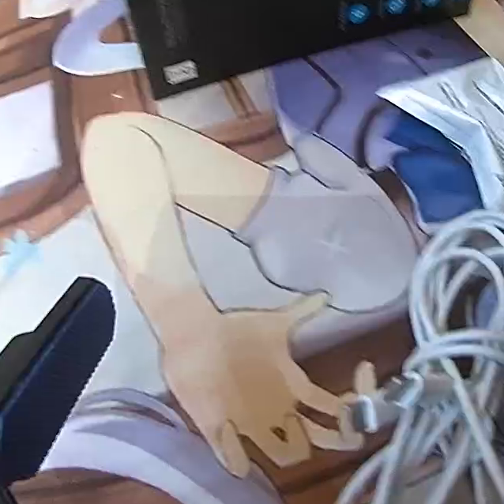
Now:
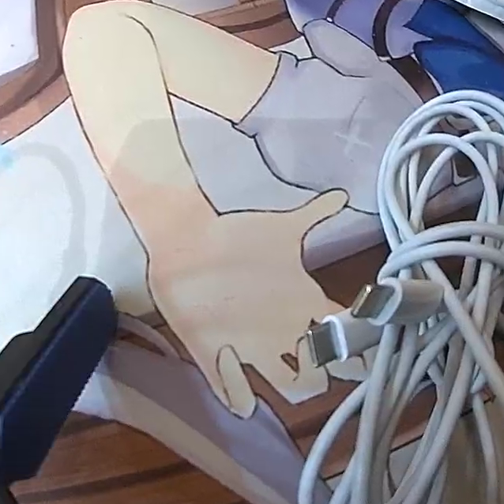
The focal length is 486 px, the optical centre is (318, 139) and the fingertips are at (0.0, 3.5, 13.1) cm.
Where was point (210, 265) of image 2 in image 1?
[213, 355]
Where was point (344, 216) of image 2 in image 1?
[327, 314]
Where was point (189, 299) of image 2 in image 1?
[197, 382]
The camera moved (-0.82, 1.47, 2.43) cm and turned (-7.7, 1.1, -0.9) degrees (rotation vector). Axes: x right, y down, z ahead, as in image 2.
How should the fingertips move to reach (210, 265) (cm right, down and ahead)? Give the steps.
Match in image 1: (213, 355)
Lens distortion: too large to triangulate
Depth ≈ 12.2 cm
Right of the camera ≈ -2.8 cm
Down from the camera ≈ 3.3 cm
From the fingertips = (right, down, depth) - fingertips = (-2.8, 3.3, 12.2) - (0.0, 3.5, 13.1) = (-2.8, -0.2, -0.9) cm
If I closed now, would that point be between the fingertips? maybe
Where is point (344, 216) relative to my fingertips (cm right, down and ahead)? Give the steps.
Match in image 1: (327, 314)
Lens distortion: small
Without the rotation = (327, 314) rotated by (7.7, -1.1, 0.9) degrees = (315, 243)
Disparity in x = 315 - 344 = -29 px
Pixels from centre = 315 - 318 = -3 px
Depth = (focal length · move right - pixels from centre · move ahead) / disparity = (486 · (-0.82) - (-3) · 2.43) / (-29) = (-398.52 - (-7.29)) / (-29) = -391.23 / (-29) = 13.5 cm
Right of the camera = (x - centre x) · depth / focal length = (344 - 318) · 13.5 / 486 = 0.7 cm
Down from the camera = (y - centre y) · depth / focal length = (216 - 139) · 13.5 / 486 = 2.1 cm
From the fingertips = (right, down, depth) - fingertips = (0.7, 2.1, 13.5) - (0.0, 3.5, 13.1) = (0.7, -1.4, 0.4) cm
If I closed now, would that point be between the fingertips? maybe
